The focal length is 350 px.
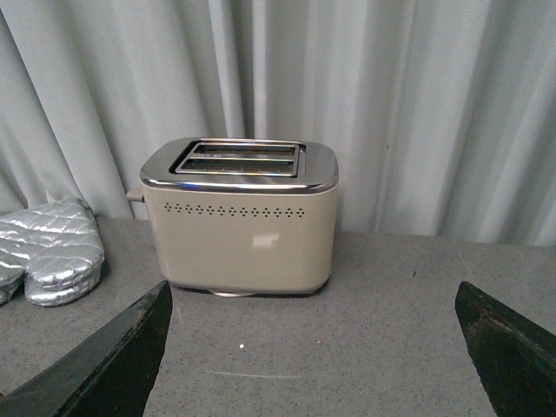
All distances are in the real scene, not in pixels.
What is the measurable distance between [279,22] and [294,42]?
0.038 metres

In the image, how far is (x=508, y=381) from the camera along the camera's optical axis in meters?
0.079

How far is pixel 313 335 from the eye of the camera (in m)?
0.429

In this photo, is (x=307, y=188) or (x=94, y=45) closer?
(x=307, y=188)

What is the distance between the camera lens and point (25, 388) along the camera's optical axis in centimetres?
6.1

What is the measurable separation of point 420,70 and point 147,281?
518mm

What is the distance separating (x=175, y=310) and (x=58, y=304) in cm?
16.4

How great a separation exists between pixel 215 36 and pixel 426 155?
0.378 m

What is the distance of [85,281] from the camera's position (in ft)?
1.592

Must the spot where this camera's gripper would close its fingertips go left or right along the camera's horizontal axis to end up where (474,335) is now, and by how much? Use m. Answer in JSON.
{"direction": "right", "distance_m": 0.044}

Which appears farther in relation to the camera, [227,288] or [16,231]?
[16,231]

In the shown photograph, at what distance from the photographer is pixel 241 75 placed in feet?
1.815

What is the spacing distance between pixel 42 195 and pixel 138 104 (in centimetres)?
29.9

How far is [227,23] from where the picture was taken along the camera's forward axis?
0.492 m

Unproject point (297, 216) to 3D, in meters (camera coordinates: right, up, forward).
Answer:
(0.022, -0.005, 0.405)

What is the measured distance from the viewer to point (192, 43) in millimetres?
524

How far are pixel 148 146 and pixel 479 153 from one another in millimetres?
567

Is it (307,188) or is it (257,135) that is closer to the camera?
(307,188)

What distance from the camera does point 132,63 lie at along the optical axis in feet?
1.714

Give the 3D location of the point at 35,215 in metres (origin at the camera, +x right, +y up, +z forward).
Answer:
(-0.439, -0.004, 0.618)

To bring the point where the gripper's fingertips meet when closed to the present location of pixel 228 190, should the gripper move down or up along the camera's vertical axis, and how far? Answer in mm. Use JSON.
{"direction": "up", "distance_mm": 47}

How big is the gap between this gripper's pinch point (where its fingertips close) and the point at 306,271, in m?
0.356

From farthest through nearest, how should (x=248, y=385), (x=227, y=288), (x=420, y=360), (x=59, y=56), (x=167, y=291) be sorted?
(x=59, y=56) > (x=227, y=288) > (x=420, y=360) > (x=248, y=385) > (x=167, y=291)

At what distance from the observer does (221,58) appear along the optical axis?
515 mm

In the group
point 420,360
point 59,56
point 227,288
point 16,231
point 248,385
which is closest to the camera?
point 248,385

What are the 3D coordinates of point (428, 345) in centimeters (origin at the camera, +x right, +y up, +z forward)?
(18.1, -16.0, 41.4)

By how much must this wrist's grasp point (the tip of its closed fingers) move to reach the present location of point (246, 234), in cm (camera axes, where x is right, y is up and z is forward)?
(-4.7, -0.3, 32.1)
